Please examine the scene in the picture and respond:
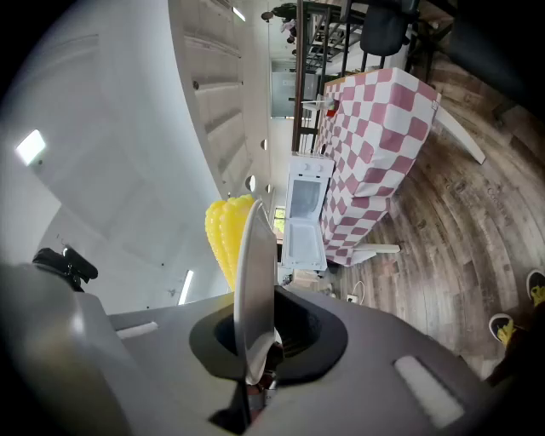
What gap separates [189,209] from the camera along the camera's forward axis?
8.087 ft

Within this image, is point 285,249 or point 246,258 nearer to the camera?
point 246,258

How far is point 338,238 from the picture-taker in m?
0.708

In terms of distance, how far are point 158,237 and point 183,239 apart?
644mm

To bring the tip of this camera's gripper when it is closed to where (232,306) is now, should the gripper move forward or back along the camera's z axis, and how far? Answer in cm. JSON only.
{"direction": "back", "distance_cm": 3.7}

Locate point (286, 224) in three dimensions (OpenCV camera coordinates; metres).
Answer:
(0.093, 0.024, 0.869)

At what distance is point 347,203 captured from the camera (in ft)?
1.670

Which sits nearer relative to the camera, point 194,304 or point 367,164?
point 194,304

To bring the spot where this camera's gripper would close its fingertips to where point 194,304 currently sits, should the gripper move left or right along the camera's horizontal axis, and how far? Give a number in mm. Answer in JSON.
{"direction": "left", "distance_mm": 41}

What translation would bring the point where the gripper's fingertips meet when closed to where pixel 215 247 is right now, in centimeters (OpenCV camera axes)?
(-4.4, -2.9, 0.3)

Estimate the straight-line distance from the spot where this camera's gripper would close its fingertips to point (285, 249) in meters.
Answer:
0.631

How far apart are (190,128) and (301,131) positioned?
1.293 metres

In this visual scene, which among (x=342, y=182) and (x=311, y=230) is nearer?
(x=342, y=182)

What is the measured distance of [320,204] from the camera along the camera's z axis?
83.3 centimetres

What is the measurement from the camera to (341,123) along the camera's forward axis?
0.520 m

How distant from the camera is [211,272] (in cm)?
334.0

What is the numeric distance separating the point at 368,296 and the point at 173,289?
3.741 metres

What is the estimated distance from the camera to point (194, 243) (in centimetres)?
310.8

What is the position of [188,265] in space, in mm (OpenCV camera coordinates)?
(-2159, 1138, 2860)

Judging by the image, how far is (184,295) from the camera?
1939 mm

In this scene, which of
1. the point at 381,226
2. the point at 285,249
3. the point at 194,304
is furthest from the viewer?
the point at 381,226

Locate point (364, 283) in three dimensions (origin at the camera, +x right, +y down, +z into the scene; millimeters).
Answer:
(1119, 775, 1292)

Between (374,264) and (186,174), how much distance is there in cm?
283.1

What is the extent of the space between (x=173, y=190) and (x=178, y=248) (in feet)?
5.011

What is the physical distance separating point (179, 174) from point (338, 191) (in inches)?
87.32

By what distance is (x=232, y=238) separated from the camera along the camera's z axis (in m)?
0.101

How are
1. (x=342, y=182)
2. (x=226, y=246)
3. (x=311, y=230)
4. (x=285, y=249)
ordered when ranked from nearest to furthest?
1. (x=226, y=246)
2. (x=342, y=182)
3. (x=285, y=249)
4. (x=311, y=230)
